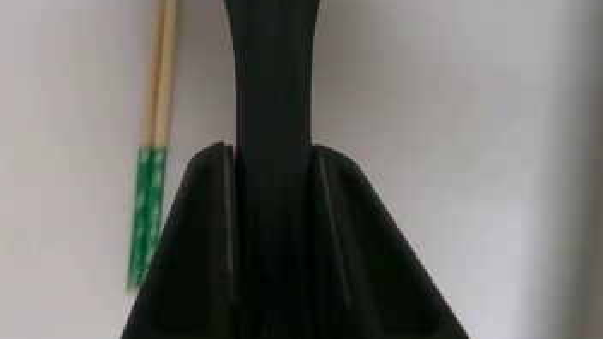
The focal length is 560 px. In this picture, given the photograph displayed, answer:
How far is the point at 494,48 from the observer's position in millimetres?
283

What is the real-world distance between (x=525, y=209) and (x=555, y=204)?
0.014 meters

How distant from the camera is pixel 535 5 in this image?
11.06 inches

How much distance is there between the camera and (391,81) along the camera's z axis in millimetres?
285

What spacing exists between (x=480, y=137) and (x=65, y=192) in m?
0.217

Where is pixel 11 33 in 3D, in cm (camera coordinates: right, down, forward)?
(-15.7, -7.4, 28.3)

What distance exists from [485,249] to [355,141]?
0.277 ft

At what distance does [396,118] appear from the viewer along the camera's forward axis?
28.7 cm

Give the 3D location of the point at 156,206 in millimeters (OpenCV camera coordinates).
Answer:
(-77, 19, 287)

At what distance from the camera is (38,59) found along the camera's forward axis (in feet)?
0.932

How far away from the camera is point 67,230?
0.290 metres

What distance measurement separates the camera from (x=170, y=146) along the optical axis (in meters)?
0.289

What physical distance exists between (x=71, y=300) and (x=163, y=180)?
85 millimetres

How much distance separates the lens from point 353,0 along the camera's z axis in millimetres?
283

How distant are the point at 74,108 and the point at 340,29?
0.146 meters

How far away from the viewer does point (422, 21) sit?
0.929 feet

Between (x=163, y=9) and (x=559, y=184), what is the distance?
21.6 cm

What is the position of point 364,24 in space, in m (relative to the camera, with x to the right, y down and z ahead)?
(0.030, -0.072, 0.284)
